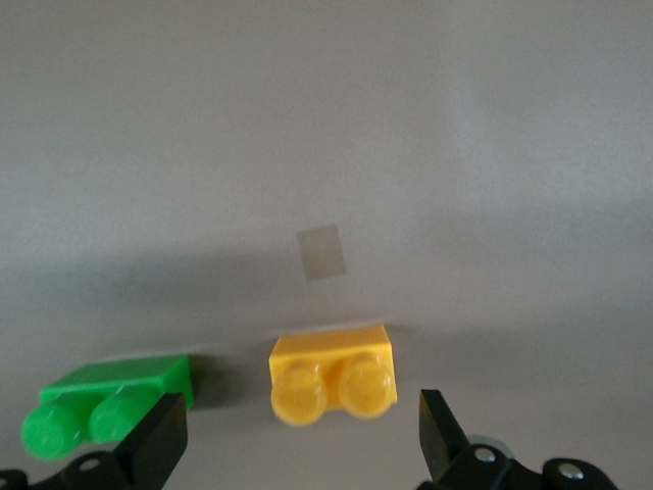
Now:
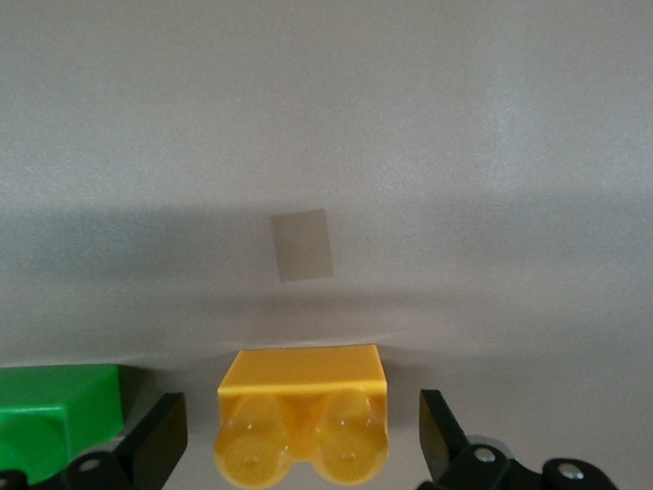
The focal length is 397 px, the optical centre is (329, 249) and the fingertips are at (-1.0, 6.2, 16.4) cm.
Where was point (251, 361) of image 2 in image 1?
[289, 341]
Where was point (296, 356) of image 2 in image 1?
[322, 336]
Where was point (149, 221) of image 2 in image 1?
[205, 243]
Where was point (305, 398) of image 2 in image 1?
[332, 361]
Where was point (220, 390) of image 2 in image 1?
[270, 359]
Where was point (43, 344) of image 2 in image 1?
[133, 342]
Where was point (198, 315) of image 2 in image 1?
[246, 313]
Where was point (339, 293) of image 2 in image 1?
[352, 287]
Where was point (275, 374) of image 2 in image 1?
[308, 347]
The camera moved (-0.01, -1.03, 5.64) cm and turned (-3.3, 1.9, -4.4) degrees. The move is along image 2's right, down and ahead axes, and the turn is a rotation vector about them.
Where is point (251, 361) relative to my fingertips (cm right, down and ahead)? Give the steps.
Same point in image 1: (289, 341)
Lens distortion: small
With the camera's turn undone = (289, 341) rotated by (3.3, -1.9, 4.4) degrees = (270, 314)
Shift in y = 314 - 361 = -47 px
Pixels from centre = 314 - 249 = 65 px
Depth = (focal length * move down - pixels from centre * move ahead) / shift = (397 * (-1.03) - 65 * 5.64) / (-47) = (-408.91 - 366.6) / (-47) = -775.51 / (-47) = 16.5 cm
Right of the camera = (x - centre x) * depth / focal length = (251 - 329) * 16.5 / 397 = -3.2 cm
Down from the camera = (y - centre y) * depth / focal length = (361 - 249) * 16.5 / 397 = 4.7 cm
From the fingertips = (right, down, depth) - fingertips = (-3.2, 4.7, 16.5) - (-1.0, 6.2, 16.4) = (-2.2, -1.5, 0.1) cm
Between the fingers? maybe
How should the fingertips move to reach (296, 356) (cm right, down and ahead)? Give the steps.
Same point in image 1: (322, 336)
Lens distortion: small
With the camera's turn undone = (322, 336) rotated by (3.3, -1.9, 4.4) degrees = (303, 311)
Shift in y = 311 - 356 = -45 px
Pixels from centre = 311 - 249 = 62 px
Depth = (focal length * move down - pixels from centre * move ahead) / shift = (397 * (-1.03) - 62 * 5.64) / (-45) = (-408.91 - 349.68) / (-45) = -758.59 / (-45) = 16.9 cm
Right of the camera = (x - centre x) * depth / focal length = (296 - 329) * 16.9 / 397 = -1.4 cm
Down from the camera = (y - centre y) * depth / focal length = (356 - 249) * 16.9 / 397 = 4.6 cm
From the fingertips = (right, down, depth) - fingertips = (-1.4, 4.6, 16.9) - (-1.0, 6.2, 16.4) = (-0.4, -1.6, 0.5) cm
Between the fingers? maybe
